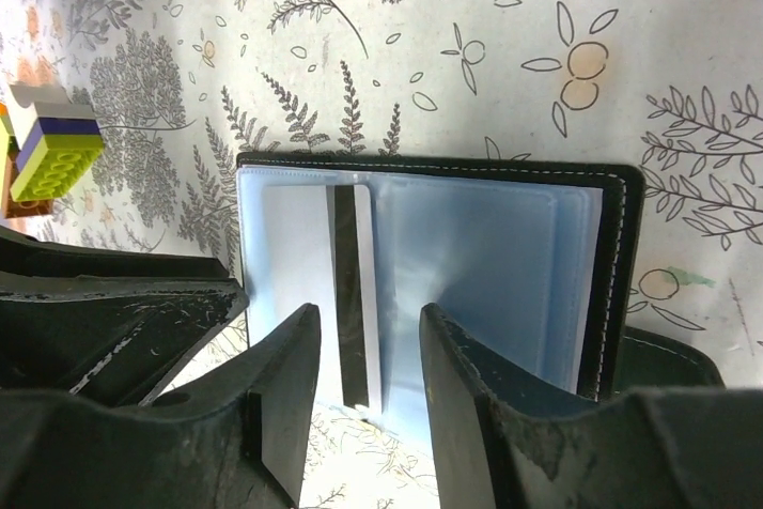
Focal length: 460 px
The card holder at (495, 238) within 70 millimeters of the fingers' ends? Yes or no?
yes
